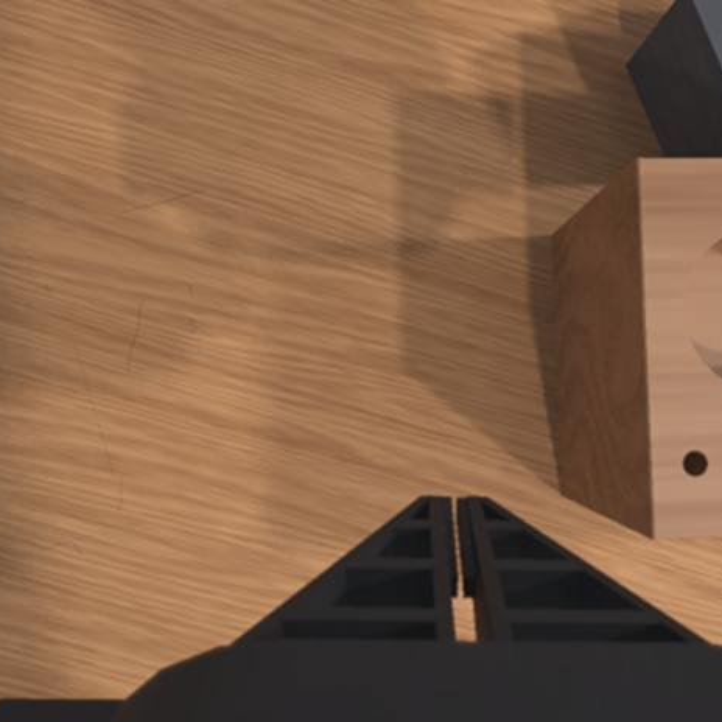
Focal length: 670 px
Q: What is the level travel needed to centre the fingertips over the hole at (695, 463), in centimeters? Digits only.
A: 6
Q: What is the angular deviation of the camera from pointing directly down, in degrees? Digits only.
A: 4
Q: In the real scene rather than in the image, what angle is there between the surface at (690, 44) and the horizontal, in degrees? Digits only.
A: 90
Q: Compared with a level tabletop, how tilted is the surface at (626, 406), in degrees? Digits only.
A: 90
